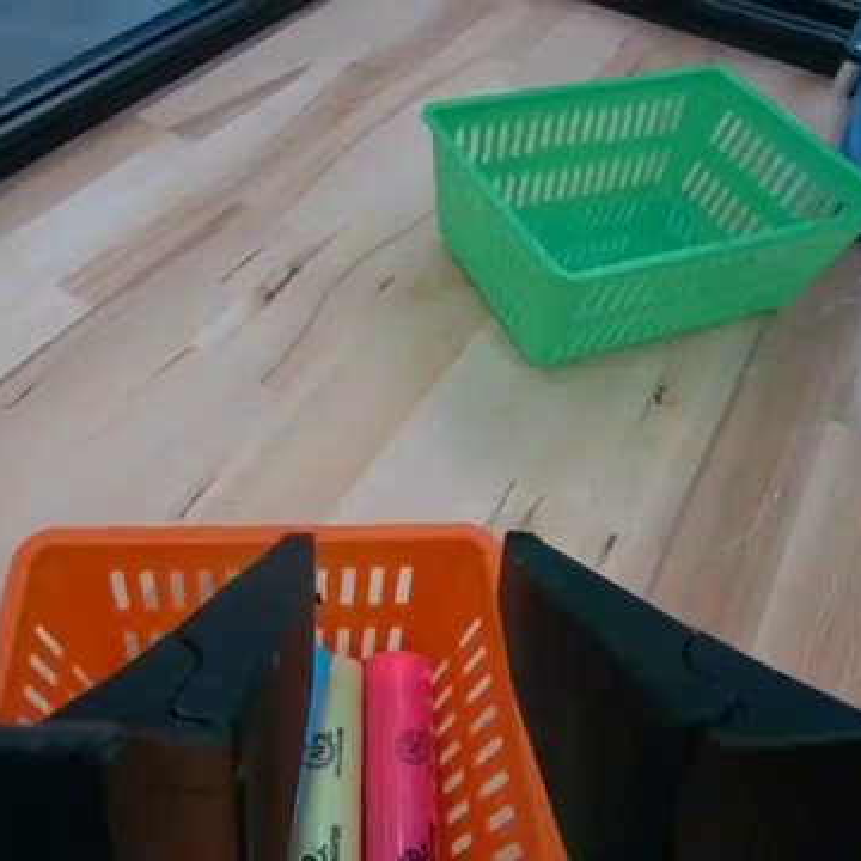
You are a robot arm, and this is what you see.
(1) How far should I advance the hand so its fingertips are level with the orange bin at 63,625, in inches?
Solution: Approx. 2.4 inches.
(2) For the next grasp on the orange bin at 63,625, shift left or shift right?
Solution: The answer is left.
